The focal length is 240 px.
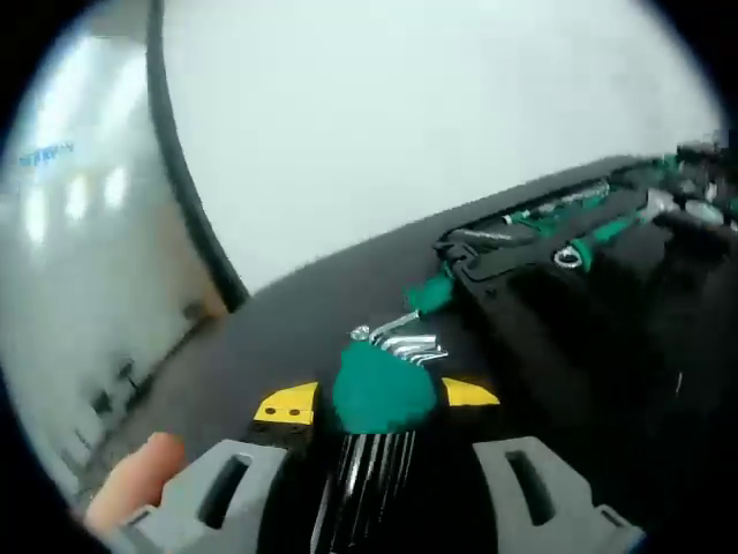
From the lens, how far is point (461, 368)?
0.373 feet

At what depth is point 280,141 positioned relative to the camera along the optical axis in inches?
17.93

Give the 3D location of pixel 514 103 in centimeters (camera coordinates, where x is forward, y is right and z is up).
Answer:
(38.7, 32.6, 40.0)

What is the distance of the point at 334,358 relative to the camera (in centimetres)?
16.8

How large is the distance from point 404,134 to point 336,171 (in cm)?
16.5

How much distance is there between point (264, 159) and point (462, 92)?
0.469m

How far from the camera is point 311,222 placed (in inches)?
21.14

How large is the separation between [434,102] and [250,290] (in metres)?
0.656

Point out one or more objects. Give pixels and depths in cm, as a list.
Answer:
- black toolbox [577,301]: 8.4 cm

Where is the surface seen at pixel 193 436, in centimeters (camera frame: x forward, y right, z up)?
(13.1, -15.5, -13.7)

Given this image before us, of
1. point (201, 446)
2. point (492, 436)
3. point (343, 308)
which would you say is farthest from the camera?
point (343, 308)

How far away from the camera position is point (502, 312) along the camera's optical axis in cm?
10.7

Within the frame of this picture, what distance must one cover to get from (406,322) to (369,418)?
0.292 feet

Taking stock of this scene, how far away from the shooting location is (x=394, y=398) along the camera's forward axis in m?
0.097

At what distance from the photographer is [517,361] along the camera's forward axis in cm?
7.8

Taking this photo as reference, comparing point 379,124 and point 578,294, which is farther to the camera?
point 379,124

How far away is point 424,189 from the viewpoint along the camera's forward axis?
49.7 centimetres

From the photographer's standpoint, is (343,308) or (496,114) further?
(496,114)
